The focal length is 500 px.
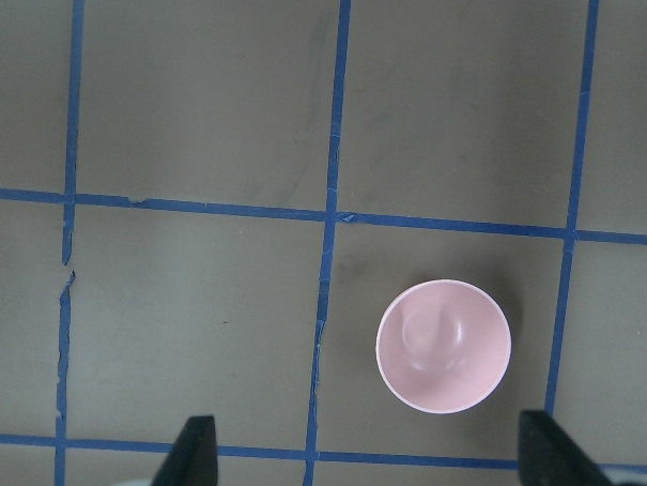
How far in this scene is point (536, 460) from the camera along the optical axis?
0.437 ft

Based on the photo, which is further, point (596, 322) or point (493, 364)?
point (596, 322)

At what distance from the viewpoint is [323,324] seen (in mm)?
484

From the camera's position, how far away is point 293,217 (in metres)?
0.473

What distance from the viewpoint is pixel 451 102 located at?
1.537ft

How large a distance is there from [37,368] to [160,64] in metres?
0.311

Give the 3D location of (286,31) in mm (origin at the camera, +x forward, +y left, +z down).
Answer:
(457, 34, -194)

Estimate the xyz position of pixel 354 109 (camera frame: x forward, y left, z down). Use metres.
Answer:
(0.466, -0.029, -0.125)

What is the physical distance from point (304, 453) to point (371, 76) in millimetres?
372

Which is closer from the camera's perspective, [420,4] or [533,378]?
[420,4]

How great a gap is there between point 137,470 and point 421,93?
0.458 m

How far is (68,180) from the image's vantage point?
0.462 metres

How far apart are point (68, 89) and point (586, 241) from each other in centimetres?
51.1

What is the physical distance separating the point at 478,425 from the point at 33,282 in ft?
1.496

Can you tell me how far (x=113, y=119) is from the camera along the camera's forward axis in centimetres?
45.8

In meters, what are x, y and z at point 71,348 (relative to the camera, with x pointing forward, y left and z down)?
(0.476, 0.242, 0.101)

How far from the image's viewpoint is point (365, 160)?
470 mm

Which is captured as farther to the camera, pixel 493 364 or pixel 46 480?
pixel 46 480

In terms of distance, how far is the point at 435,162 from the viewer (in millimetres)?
473

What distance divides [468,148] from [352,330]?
208 millimetres

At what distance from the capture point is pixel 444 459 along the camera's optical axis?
50.1cm
